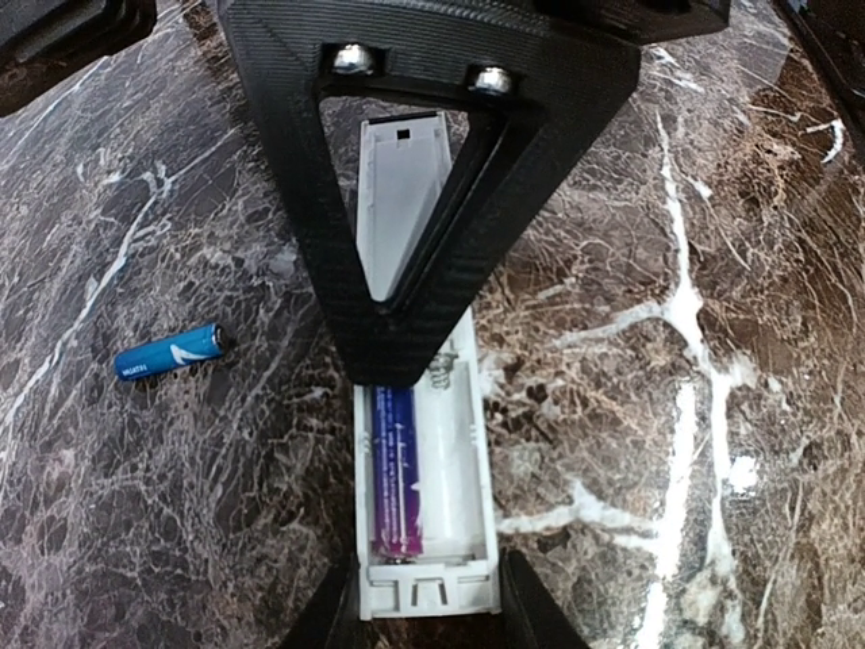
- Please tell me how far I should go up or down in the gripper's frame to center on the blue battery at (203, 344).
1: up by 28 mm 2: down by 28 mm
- 1
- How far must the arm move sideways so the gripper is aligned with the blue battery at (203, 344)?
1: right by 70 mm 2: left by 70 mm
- 2
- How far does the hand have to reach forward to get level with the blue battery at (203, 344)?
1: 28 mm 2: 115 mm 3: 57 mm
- 3
